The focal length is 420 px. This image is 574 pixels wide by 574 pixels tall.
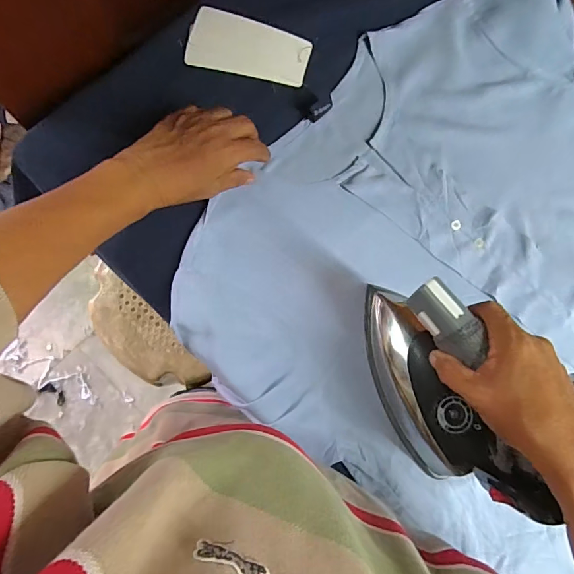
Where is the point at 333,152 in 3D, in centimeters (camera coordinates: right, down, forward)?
(4.8, -14.0, 43.6)

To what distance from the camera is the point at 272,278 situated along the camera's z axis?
406 mm

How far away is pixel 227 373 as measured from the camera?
0.392 m

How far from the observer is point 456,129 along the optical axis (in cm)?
45.5

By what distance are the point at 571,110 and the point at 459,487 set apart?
43.1cm

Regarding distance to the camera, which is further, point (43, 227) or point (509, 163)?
point (509, 163)

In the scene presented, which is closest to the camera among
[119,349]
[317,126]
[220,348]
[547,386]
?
[547,386]

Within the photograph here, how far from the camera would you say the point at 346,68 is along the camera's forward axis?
446 millimetres

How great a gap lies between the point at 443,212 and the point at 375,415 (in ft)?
0.734

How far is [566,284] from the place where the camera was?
458mm

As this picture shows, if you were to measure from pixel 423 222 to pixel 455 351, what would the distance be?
176mm

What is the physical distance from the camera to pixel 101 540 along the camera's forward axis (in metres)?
0.141

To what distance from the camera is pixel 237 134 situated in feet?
1.211

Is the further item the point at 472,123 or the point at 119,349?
the point at 119,349

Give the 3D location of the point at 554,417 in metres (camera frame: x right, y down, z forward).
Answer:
(0.168, 0.082, 0.263)

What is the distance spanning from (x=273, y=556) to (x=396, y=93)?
0.440 m

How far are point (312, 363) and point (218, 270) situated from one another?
0.127 metres

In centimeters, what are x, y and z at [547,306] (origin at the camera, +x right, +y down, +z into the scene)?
(28.0, 2.1, 45.0)

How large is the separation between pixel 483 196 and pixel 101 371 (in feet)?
3.393

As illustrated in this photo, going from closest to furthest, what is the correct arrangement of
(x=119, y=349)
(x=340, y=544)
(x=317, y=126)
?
(x=340, y=544)
(x=317, y=126)
(x=119, y=349)

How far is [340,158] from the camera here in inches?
17.15

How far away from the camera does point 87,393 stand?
3.714 feet

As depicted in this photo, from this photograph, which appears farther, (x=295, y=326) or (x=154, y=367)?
(x=154, y=367)
